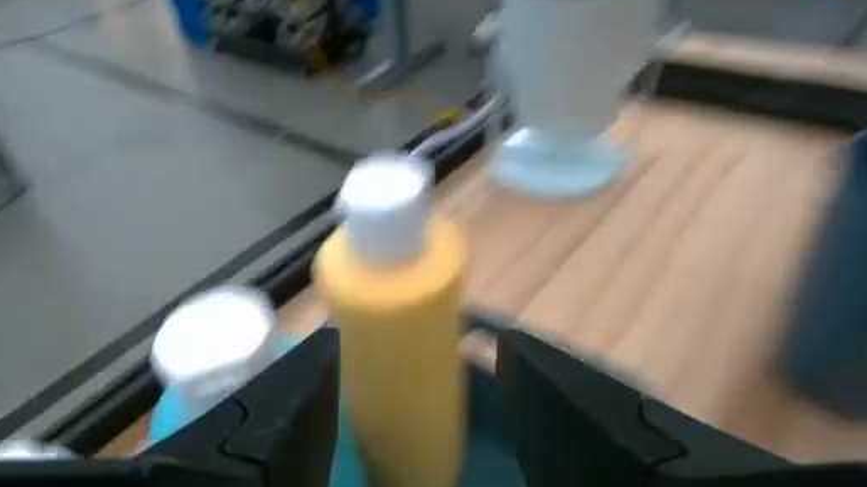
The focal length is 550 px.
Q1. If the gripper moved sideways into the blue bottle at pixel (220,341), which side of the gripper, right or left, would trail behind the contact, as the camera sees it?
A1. right

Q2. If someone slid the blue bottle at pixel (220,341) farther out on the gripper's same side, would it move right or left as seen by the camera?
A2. left

